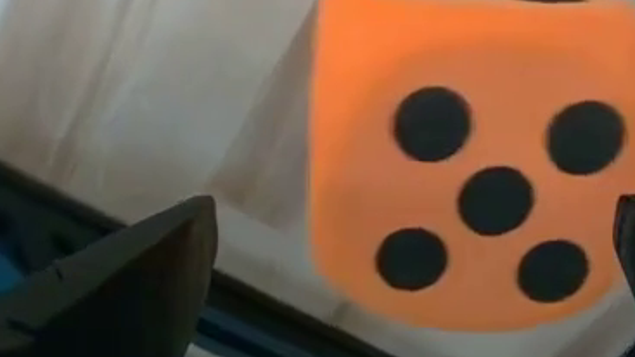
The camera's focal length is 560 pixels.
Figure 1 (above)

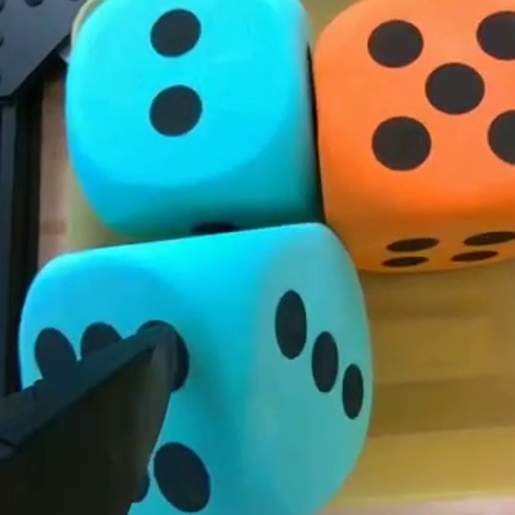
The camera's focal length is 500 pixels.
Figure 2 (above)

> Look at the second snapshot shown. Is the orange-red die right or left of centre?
right
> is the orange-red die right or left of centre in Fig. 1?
right
